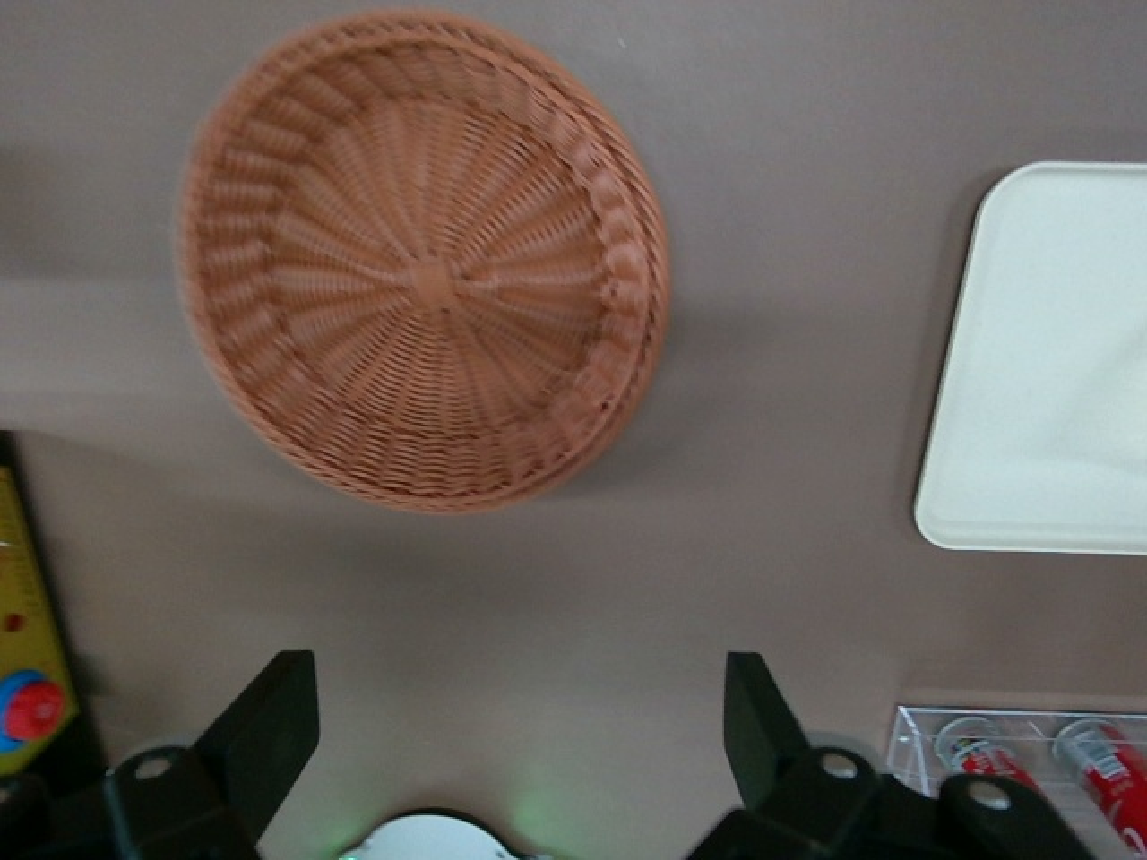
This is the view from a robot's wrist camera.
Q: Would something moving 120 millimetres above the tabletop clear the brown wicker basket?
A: yes
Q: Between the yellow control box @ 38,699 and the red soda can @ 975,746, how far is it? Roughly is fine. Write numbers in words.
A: seven hundred thirty-two millimetres
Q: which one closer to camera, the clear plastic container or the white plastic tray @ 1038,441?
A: the white plastic tray
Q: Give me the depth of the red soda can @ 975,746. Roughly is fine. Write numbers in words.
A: five hundred fifty-three millimetres
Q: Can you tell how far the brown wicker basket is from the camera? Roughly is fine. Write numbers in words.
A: four hundred forty-eight millimetres
